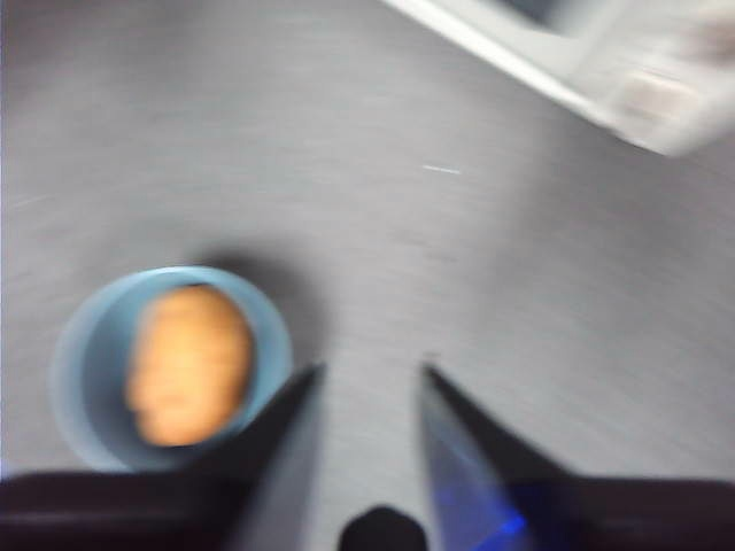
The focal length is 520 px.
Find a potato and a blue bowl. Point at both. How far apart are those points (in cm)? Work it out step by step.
Potato: pixel (192, 349), depth ~ 29.0 cm
Blue bowl: pixel (95, 419), depth ~ 30.0 cm
Offset in the image plane ~ 7.3 cm
Depth offset = 30.0 - 29.0 = 1.0 cm
Straight-line distance = sqrt(offset in the image plane**2 + depth offset**2) = sqrt(7.3**2 + 1.0**2) = 7.4 cm
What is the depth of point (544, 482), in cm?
6.2
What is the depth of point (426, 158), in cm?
36.1
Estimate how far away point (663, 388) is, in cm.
35.0
